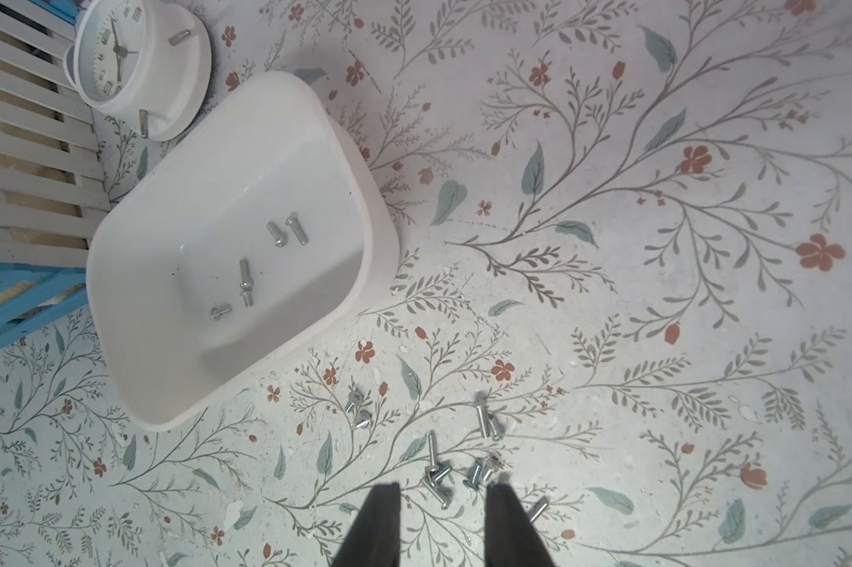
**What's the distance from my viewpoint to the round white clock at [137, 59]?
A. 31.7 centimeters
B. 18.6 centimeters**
A. 31.7 centimeters

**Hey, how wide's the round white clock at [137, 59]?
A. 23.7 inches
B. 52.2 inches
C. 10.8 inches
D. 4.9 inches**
D. 4.9 inches

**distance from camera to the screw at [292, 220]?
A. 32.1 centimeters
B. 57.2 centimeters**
A. 32.1 centimeters

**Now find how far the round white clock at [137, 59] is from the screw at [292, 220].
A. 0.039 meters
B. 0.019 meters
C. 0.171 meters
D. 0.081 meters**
C. 0.171 meters

